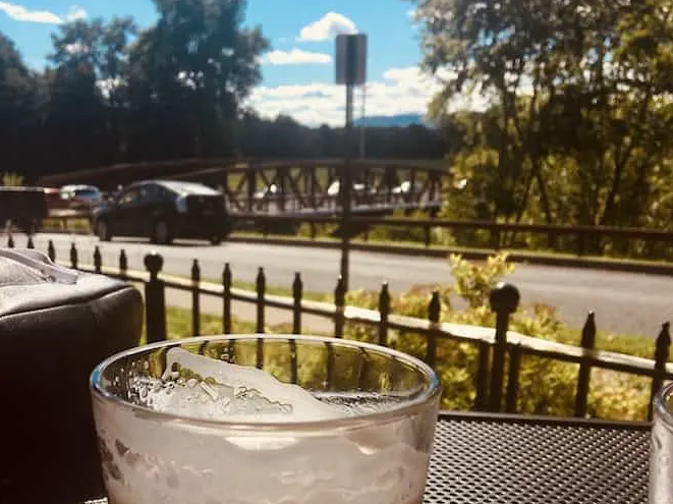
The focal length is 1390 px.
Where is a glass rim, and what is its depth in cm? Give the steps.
Location: (294, 425)
Endpoints: (90, 382), (438, 391)
Span in the image = sqrt((438 - 90)^2 + (391 - 382)^2) = 348 px
Physical span: about 8.8 cm
Distance from the camera = focal length * physical span / span in the image = 1390 * 8.8 / 348 = 35.1 cm
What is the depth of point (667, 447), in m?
0.342
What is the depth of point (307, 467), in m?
0.347
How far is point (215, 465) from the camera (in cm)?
34.6
